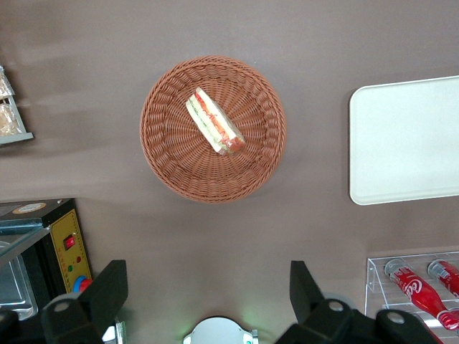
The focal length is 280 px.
the sandwich distance to camera: 50 cm
the round reddish-brown basket physical width: 29 cm
the round reddish-brown basket distance from lens: 61 cm
